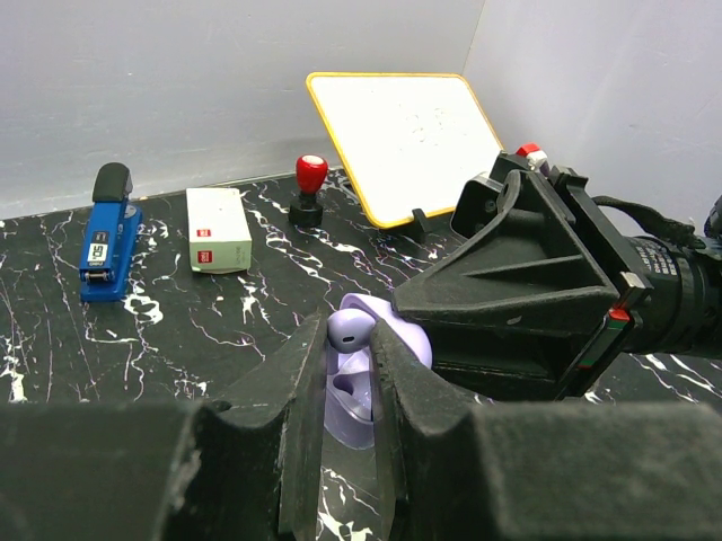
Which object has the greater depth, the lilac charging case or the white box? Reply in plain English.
Checking the lilac charging case against the white box, the farther from the camera turns out to be the white box.
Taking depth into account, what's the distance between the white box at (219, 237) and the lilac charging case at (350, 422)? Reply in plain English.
The distance of the white box at (219, 237) from the lilac charging case at (350, 422) is about 293 mm.
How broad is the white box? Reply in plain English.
To fit around the white box, the fingers should spread 53 mm.
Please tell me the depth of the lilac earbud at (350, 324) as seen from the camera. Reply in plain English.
The depth of the lilac earbud at (350, 324) is 143 mm.
